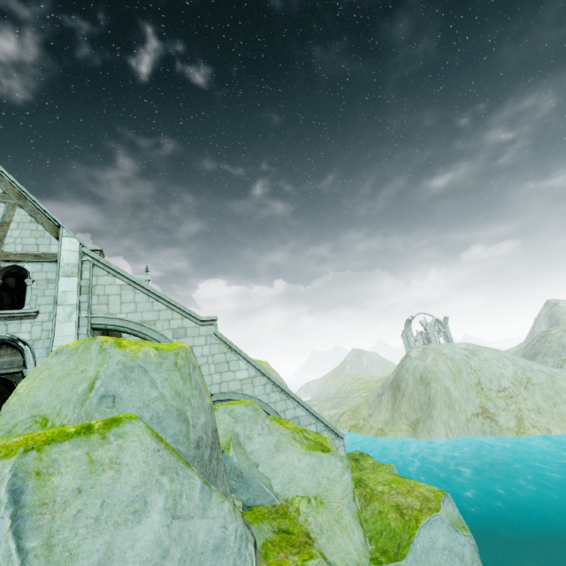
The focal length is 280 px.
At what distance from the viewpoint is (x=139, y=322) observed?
1066 centimetres

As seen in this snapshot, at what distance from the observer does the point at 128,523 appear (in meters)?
3.02

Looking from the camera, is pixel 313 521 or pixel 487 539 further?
pixel 487 539

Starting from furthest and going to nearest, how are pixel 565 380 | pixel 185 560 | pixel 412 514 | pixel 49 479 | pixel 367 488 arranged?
pixel 565 380, pixel 367 488, pixel 412 514, pixel 185 560, pixel 49 479

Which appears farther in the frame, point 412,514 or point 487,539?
point 487,539

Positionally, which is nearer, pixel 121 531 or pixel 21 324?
pixel 121 531

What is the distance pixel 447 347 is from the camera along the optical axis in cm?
3322

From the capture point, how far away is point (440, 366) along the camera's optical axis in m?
30.8

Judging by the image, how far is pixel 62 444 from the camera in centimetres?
316

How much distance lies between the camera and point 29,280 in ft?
32.2

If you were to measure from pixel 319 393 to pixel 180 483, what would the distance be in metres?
82.1

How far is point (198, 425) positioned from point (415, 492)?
7426 mm

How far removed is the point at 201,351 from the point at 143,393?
6549mm

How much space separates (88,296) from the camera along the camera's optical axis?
33.8 feet

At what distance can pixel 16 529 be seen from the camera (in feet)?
8.49

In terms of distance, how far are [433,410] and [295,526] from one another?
27.5m

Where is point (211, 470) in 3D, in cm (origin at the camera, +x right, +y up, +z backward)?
(-132, -348, -523)

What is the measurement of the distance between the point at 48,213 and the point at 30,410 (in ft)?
30.0

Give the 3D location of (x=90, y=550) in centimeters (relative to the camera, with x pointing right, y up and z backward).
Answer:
(-187, -260, -275)

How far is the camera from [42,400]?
177 inches

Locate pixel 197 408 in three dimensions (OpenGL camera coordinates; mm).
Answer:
(-1616, -2370, -5359)

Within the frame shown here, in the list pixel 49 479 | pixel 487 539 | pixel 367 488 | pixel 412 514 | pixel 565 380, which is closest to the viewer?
pixel 49 479

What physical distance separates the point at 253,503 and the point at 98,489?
615 cm
